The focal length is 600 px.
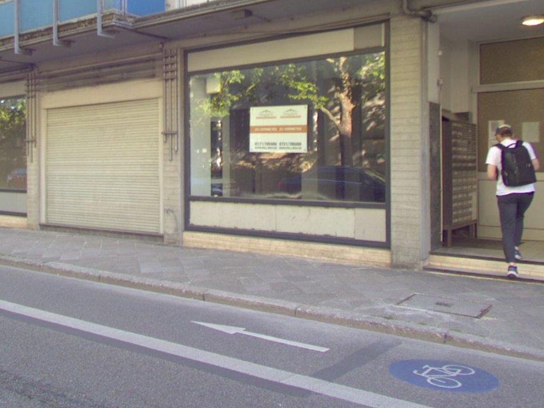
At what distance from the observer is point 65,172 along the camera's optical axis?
11929 millimetres

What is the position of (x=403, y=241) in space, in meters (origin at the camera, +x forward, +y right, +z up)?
(8.43, 1.67, -0.46)

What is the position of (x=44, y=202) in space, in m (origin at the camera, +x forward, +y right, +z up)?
(12.31, -4.87, 0.00)

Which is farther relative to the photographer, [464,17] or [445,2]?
[464,17]

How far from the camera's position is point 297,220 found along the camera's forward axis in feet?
30.6

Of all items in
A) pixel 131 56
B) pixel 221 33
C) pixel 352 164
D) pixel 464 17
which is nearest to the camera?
pixel 464 17

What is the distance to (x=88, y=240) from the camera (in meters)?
11.3

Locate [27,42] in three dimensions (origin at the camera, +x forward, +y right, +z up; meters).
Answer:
(10.14, -4.41, 2.83)

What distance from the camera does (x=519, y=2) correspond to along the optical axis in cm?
800

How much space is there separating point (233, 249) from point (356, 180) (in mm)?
7807

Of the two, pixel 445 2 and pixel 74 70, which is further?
pixel 74 70

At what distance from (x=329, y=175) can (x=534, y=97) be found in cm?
595

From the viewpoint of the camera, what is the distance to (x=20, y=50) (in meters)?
10.4

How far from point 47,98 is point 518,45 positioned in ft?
28.7

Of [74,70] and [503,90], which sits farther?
[74,70]

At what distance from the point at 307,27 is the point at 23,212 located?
766 cm

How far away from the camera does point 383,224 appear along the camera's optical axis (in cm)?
867

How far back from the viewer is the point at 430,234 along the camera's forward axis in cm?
846

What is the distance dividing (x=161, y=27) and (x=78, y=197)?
4261 millimetres

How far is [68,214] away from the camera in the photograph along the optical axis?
39.2ft

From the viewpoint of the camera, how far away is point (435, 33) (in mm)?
8456

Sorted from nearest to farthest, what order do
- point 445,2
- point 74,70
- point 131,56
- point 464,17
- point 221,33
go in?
point 445,2 < point 464,17 < point 221,33 < point 131,56 < point 74,70

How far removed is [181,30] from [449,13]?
3971 mm
